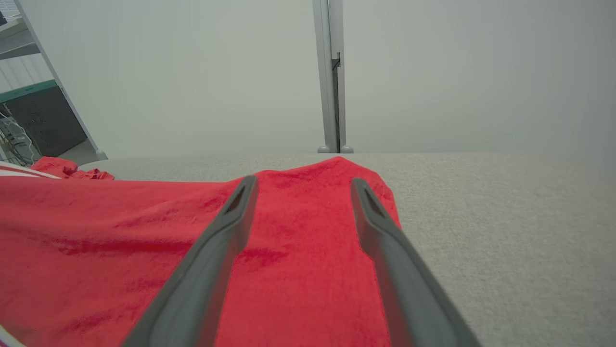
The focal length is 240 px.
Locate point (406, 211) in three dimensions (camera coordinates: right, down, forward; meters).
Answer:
(0.114, 0.046, 0.263)

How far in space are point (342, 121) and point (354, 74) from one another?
5.06 inches

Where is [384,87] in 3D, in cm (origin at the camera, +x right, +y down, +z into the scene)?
(20.0, -21.0, 59.2)

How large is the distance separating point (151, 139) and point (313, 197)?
84.9 centimetres

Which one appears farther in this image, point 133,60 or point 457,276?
point 133,60

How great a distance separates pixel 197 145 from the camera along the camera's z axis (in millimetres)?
828

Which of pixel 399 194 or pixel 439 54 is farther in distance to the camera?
pixel 439 54

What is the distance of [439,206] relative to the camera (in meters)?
0.26

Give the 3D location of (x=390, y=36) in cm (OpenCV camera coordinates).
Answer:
(19.3, -30.8, 53.2)

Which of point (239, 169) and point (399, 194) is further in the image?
point (239, 169)

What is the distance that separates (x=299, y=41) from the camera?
0.58 m

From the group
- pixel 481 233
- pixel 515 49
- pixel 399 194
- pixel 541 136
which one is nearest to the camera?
pixel 481 233

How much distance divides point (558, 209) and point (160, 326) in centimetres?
36.3

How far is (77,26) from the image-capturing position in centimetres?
68.9

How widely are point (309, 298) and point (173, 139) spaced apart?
83.6cm

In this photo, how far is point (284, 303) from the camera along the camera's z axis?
18.4 centimetres

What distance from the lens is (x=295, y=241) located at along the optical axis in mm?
229

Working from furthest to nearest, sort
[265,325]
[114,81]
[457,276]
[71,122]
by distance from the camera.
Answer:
[71,122]
[114,81]
[457,276]
[265,325]

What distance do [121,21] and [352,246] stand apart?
883 mm

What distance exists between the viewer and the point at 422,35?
0.52 metres

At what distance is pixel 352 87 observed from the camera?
2.004ft

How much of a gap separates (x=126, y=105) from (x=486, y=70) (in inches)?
42.42

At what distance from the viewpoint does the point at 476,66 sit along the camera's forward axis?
52.0 cm
